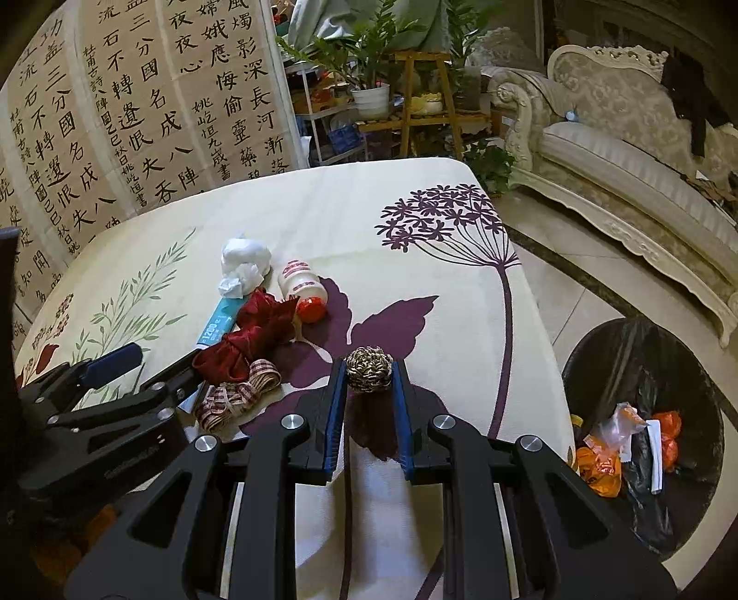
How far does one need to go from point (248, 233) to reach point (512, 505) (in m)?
0.28

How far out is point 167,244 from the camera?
0.28 m

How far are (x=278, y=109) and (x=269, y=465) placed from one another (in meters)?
1.03

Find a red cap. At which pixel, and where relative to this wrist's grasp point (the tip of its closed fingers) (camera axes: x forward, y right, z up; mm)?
[311,311], offset (32, -35, 29)

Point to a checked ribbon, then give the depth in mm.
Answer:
(240,393), 130 mm

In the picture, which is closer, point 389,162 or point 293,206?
point 293,206

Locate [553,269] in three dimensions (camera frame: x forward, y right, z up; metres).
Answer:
(0.996, 0.757, 0.117)

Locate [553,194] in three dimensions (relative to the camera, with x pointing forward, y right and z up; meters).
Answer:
(1.148, 0.922, 0.523)

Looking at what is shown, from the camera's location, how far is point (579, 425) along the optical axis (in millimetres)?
226

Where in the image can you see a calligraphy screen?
(139, 116)

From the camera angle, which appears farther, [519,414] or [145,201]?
[145,201]

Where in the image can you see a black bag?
(646, 351)

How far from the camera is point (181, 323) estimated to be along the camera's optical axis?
188 mm

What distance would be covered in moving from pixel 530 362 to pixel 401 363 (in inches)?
2.92

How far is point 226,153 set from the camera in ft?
2.51

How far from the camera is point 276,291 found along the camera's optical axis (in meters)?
0.20

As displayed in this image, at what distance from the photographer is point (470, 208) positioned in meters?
0.23

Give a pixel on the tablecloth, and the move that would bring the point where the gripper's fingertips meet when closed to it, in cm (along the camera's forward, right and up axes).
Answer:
(415, 259), offset (6.7, 3.1, 6.4)

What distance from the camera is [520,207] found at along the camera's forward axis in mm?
1290

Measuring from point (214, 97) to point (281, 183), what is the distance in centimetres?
67.8

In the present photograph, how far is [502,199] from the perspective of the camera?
134.6 cm

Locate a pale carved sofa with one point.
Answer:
[623,153]

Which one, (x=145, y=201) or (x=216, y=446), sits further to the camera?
(x=145, y=201)
